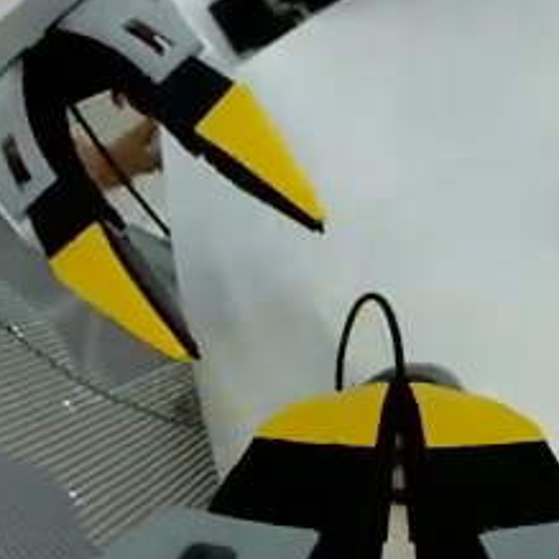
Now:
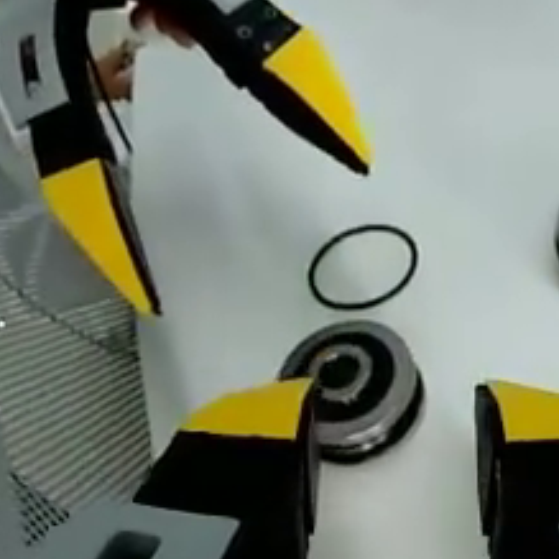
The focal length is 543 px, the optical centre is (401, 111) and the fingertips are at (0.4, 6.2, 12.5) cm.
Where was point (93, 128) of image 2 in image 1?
[95, 205]
